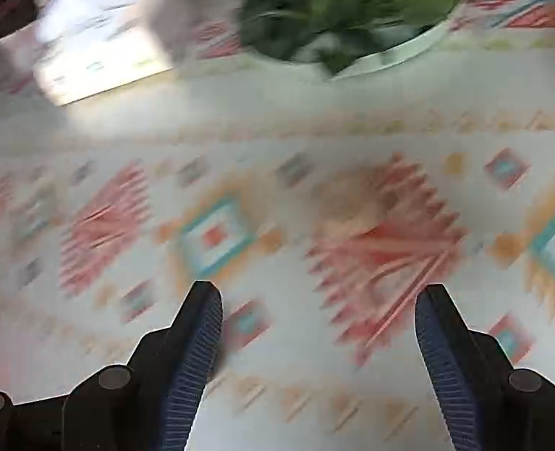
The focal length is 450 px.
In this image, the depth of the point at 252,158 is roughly 0.26 m.
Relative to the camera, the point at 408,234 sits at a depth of 0.20 m.
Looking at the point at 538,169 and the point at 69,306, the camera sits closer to the point at 538,169.
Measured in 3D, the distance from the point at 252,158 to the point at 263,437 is 0.16 m.
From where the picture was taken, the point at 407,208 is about 0.20 m away.
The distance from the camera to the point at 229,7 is 0.40 m.
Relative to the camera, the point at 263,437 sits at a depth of 0.17 m.
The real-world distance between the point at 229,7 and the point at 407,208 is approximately 0.30 m.
